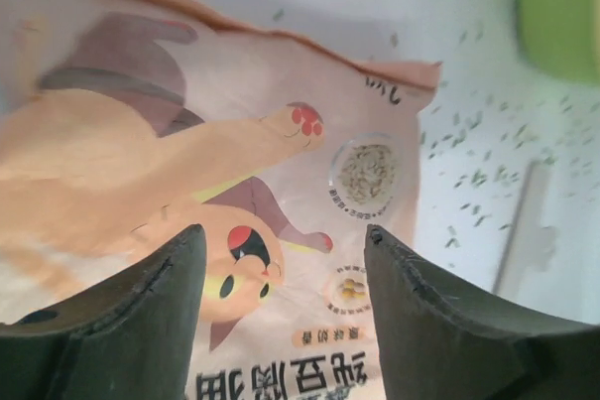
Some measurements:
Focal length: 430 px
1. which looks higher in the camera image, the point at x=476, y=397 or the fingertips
the fingertips
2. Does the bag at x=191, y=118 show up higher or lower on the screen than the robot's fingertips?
higher
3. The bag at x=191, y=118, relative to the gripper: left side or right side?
left
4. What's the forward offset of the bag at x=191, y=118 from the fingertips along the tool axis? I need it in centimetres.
7.5 cm
